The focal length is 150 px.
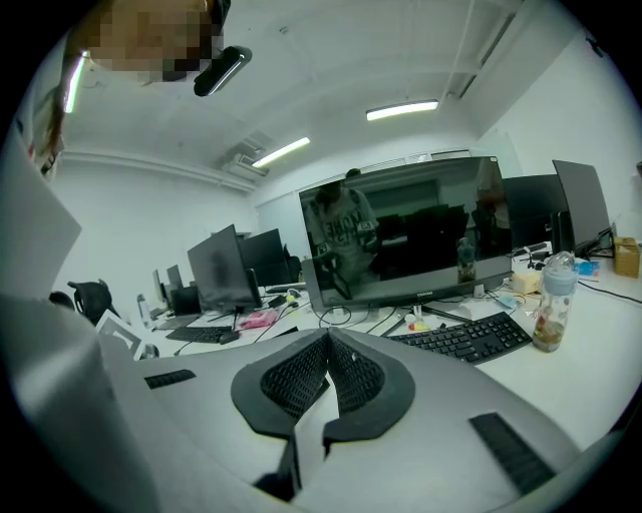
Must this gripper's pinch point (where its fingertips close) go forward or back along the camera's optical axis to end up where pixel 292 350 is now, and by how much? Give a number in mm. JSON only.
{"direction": "back", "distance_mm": 34}

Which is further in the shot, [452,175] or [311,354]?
[452,175]

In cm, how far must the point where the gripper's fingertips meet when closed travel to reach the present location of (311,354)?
2.6

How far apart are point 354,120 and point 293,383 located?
3874mm

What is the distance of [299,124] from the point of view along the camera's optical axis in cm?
253.2

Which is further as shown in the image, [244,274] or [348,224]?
[244,274]

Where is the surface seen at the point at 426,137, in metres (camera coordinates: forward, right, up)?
(2.222, 1.984, 2.337)

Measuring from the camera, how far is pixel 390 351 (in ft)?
0.23

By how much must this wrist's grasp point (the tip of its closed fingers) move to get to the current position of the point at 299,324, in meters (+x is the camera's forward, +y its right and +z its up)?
(0.483, -0.106, -0.233)

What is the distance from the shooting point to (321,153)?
293.5cm

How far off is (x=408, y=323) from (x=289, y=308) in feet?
1.79

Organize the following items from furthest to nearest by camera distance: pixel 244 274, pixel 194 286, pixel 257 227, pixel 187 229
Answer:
pixel 257 227
pixel 187 229
pixel 194 286
pixel 244 274

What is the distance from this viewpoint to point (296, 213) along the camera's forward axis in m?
3.36

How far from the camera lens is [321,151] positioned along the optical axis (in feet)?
9.60

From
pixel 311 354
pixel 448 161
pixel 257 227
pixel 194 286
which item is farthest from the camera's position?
pixel 257 227

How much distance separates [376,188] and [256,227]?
395.1 cm

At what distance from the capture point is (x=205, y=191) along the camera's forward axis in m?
2.59

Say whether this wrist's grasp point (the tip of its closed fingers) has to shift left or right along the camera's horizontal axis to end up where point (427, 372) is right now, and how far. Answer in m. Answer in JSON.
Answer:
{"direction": "right", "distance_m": 0.051}

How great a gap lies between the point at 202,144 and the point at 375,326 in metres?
3.87

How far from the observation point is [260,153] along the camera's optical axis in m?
2.43

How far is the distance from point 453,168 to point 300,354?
0.51 m

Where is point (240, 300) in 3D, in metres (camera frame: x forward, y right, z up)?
(0.637, -0.405, -0.210)

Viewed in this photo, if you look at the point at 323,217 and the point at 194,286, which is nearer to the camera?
the point at 323,217

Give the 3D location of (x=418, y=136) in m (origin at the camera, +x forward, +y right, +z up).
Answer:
(2.268, 1.825, 2.356)

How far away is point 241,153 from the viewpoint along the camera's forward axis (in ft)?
8.66

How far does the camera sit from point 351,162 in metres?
2.79

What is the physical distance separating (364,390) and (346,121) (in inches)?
152.86
